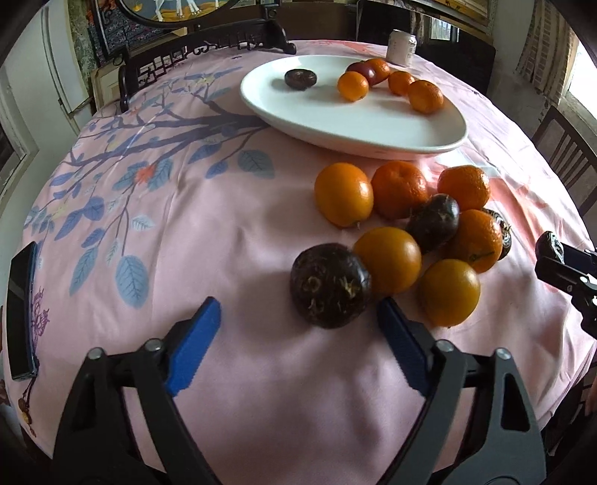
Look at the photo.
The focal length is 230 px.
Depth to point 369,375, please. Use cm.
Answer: 10 centimeters
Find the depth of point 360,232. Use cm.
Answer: 14 centimeters
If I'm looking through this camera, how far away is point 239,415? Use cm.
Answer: 8 centimeters
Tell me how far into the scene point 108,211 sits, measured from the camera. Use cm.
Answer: 15 centimeters
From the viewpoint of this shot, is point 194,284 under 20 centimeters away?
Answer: yes
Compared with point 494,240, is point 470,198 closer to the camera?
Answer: no
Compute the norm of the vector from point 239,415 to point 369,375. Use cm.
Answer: 7 centimeters
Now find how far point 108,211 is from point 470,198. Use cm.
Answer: 29 centimeters
